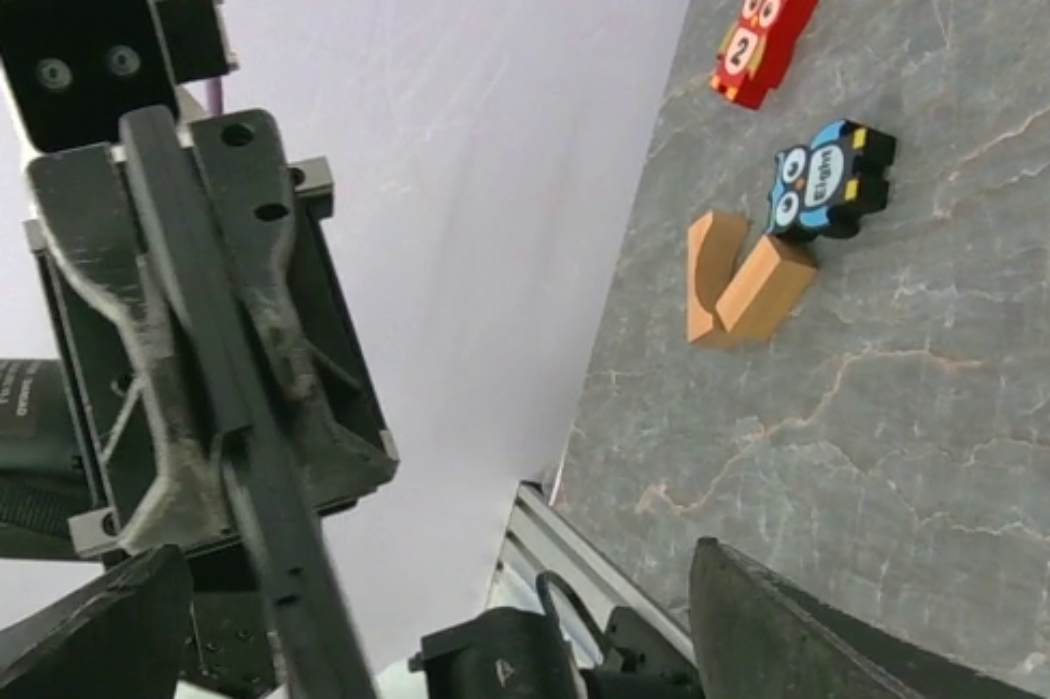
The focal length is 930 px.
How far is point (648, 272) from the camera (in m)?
0.645
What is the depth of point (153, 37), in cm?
24.7
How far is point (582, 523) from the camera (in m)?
0.673
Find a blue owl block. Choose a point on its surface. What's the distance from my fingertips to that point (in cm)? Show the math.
Where the fingertips would meet: pixel (436, 566), depth ≈ 14.9 cm
Blue owl block: pixel (827, 192), depth ≈ 44.9 cm
Forward = object depth − fingertip depth = 44.9 − 14.9 = 30.0 cm
Right of the fingertips ≈ 18.7 cm
Down from the fingertips ≈ -14.6 cm
Total distance = √(forward² + right² + down²) = √(30.0² + 18.7² + (-14.6)²) = 38.2 cm
